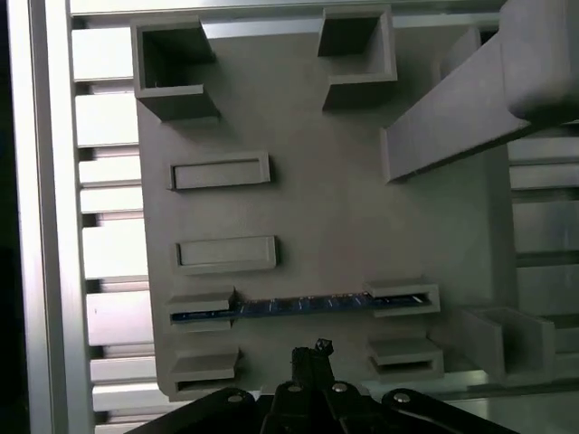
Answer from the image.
Question: How far does the camera sit from the spot at 318,99?
[A] 0.040 metres
[B] 0.120 metres
[C] 0.209 metres
[D] 0.069 metres
Answer: C

Question: The spot at 536,14 and the spot at 534,199: which is further from the camera?
[A] the spot at 534,199
[B] the spot at 536,14
Answer: A

Question: Checking: how far is the spot at 115,252 from my camera right now?
[A] 0.116 metres
[B] 0.213 metres
[C] 0.391 metres
[D] 0.063 metres
Answer: B

Question: Camera-to-spot at 129,89 range?
[A] 0.216 metres
[B] 0.042 metres
[C] 0.072 metres
[D] 0.125 metres
Answer: A

Question: The spot at 247,294 is how far from the camera?
[A] 0.208 metres
[B] 0.129 metres
[C] 0.080 metres
Answer: A

Question: Depth estimate for the spot at 95,19, please.
[A] 0.215 metres
[B] 0.337 metres
[C] 0.137 metres
Answer: A

